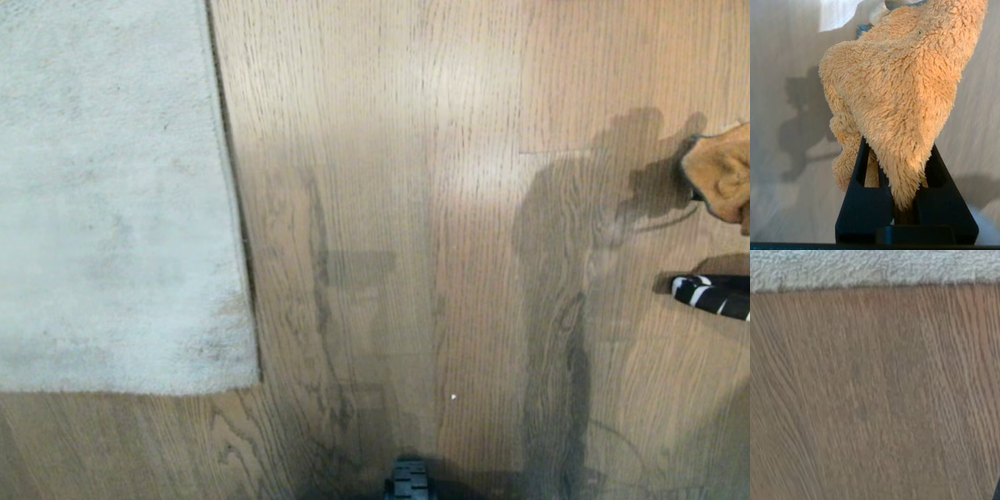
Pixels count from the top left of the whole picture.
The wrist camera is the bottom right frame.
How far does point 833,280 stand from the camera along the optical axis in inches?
18.80

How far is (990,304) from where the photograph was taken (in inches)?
17.86

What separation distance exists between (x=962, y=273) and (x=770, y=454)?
29.1 centimetres

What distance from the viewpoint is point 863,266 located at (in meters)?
0.461

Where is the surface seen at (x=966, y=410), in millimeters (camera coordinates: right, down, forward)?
(85, 34, 509)

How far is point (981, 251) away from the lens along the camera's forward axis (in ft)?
1.349

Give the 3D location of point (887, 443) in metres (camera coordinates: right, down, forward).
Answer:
(0.014, 0.066, 0.554)

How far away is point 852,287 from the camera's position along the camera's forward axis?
0.483m

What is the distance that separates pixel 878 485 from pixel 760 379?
154 millimetres

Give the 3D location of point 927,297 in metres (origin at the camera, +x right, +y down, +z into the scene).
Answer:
(0.045, -0.066, 0.467)

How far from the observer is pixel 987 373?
19.09 inches

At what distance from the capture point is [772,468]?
0.614 m

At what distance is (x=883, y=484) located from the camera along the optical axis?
1.899 ft

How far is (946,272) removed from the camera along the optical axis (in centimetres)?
43.1
